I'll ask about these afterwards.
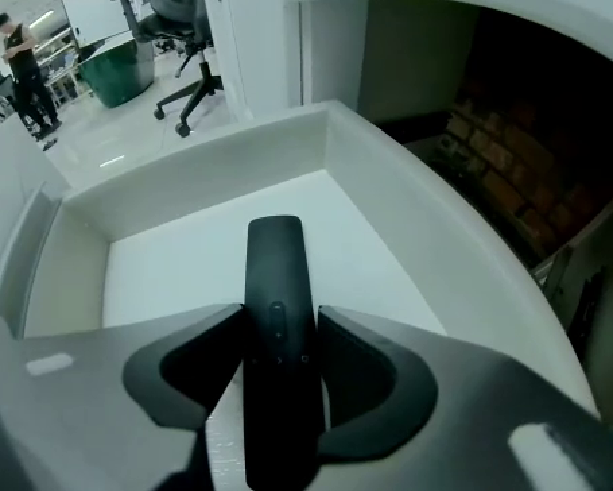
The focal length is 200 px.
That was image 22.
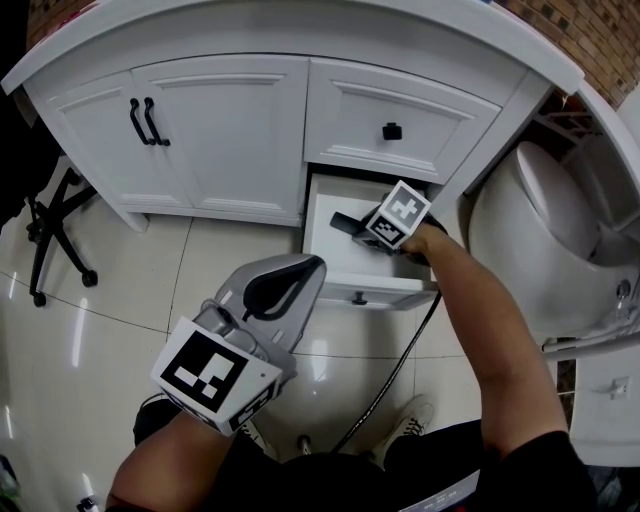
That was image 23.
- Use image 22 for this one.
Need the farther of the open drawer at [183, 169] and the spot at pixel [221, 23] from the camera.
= spot at pixel [221, 23]
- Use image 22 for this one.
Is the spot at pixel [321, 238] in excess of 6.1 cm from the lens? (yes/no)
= Yes
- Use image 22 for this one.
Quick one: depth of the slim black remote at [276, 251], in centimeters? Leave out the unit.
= 12.8
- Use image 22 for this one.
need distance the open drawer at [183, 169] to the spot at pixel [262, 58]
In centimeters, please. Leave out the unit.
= 15.3
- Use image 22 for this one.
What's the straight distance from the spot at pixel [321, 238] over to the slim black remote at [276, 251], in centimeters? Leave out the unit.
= 3.3
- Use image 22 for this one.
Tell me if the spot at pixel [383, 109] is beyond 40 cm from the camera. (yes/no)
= No
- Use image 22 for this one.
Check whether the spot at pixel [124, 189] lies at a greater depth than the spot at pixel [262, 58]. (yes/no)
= No
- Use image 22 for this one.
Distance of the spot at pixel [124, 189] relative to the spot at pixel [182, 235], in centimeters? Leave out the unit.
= 5.5
